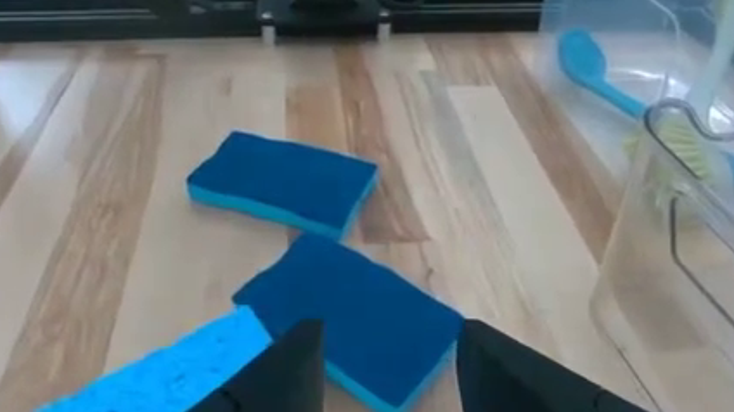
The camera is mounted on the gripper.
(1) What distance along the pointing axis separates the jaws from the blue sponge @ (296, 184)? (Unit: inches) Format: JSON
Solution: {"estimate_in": 10.3}
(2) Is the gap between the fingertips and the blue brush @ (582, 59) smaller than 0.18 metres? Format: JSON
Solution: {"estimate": false}
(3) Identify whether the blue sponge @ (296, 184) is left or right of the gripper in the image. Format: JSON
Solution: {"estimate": "left"}
